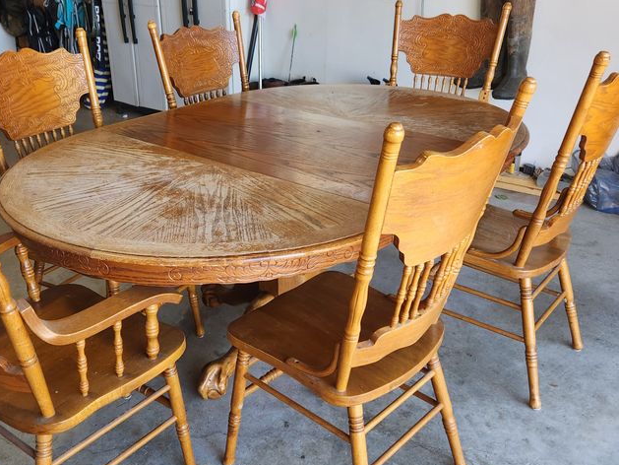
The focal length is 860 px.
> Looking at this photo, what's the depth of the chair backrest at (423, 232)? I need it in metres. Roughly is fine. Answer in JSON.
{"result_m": 1.74}
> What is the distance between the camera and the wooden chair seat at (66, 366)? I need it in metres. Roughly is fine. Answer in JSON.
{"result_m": 2.05}
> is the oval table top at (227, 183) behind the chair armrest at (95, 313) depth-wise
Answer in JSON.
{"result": true}
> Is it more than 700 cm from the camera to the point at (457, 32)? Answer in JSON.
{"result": false}
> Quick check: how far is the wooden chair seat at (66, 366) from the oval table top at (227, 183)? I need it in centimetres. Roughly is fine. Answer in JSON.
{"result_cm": 61}
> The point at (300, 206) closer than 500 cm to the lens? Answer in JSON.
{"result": true}
